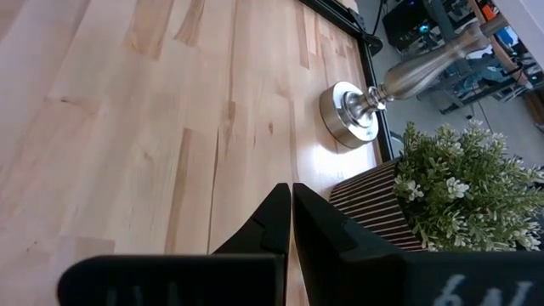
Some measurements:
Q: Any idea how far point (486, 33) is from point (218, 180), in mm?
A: Roughly 387 millimetres.
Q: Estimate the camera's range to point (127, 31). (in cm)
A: Approximately 33 centimetres.
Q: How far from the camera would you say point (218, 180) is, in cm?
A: Depth: 33 centimetres.
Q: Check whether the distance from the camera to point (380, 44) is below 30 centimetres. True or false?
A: false
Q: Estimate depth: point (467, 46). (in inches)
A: Roughly 14 inches from the viewpoint.
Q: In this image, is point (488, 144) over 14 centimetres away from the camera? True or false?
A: true
